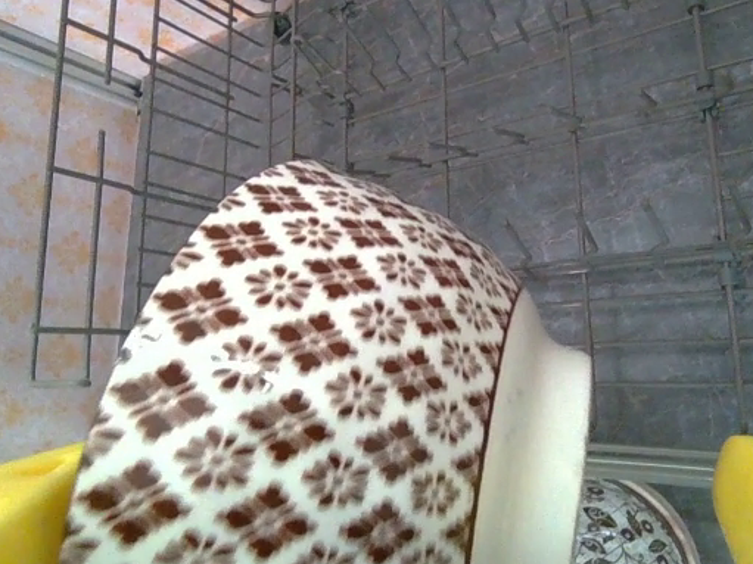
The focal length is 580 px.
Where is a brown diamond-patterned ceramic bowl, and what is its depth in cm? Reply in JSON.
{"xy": [308, 438], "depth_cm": 7.4}
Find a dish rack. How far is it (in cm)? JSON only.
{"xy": [610, 83], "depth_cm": 44.3}
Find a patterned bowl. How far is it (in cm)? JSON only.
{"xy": [635, 555], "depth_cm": 34.8}
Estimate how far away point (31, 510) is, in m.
0.069
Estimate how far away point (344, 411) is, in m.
0.076
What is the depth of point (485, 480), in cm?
8.2
